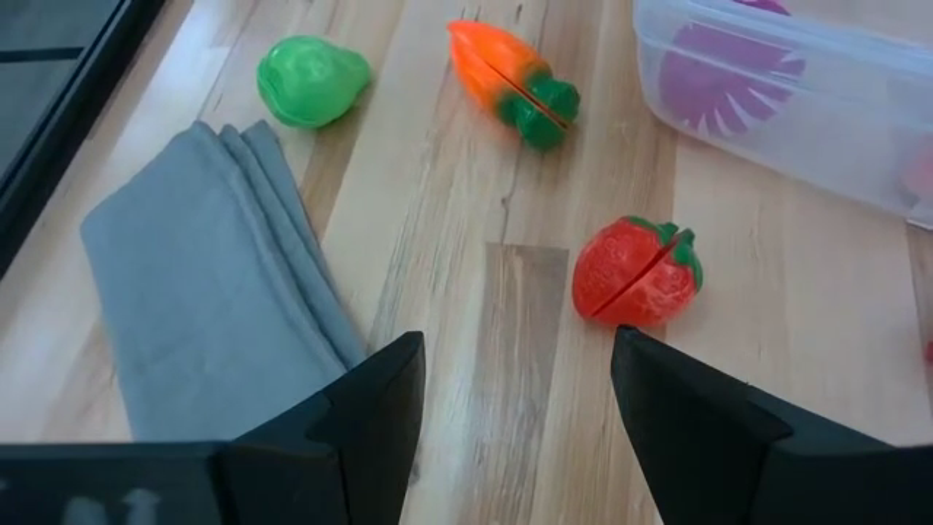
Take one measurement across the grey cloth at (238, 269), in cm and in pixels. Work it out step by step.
Actual size ≈ 12.1 cm
Endpoints: (106, 325), (313, 238)
Size in the image = √((313 - 106)² + (325 - 238)²) = 225 px
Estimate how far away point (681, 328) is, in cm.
19.4
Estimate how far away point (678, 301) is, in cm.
16.8
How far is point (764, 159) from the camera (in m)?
0.206
